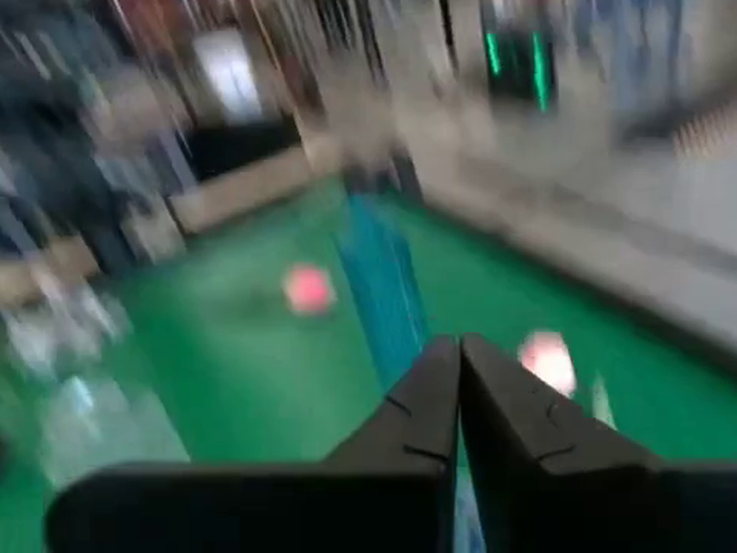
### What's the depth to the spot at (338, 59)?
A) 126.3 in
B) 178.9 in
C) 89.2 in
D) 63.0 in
B

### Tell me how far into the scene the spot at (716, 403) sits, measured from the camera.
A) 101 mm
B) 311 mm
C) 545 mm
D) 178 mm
B

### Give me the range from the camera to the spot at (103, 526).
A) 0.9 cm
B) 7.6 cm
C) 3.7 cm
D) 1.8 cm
C

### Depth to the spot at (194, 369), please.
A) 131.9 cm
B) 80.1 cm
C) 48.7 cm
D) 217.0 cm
C

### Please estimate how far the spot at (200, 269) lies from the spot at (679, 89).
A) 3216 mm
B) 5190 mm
A

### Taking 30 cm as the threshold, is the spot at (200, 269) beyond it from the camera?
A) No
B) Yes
B

